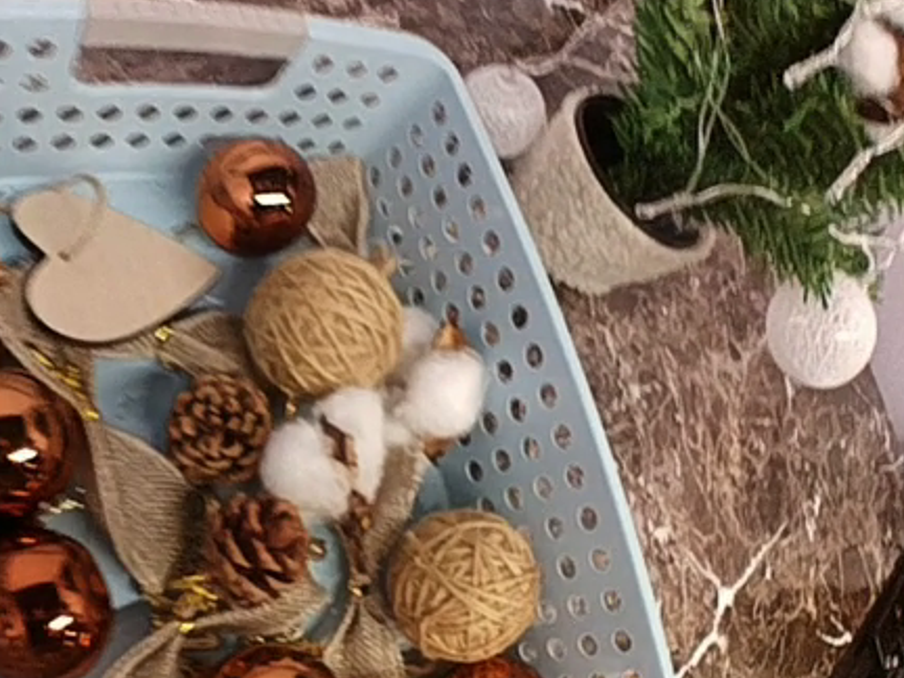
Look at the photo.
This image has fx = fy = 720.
[request] Within the camera frame, is the bigger pinecone at (256, 551) situated up or down from the little pinecone at (222, 419)?
[reply] down
[request] Is a finger opening of 20 millimeters wide enough for the bigger pinecone at (256, 551)?
[reply] no
[request] Is a gripper opening of 60 millimeters wide enough to fit around the little pinecone at (222, 419)?
[reply] yes
[request] Right or left? Which way must the little pinecone at (222, 419) be moved for it to appear horizontally centred in the photo?
[reply] right
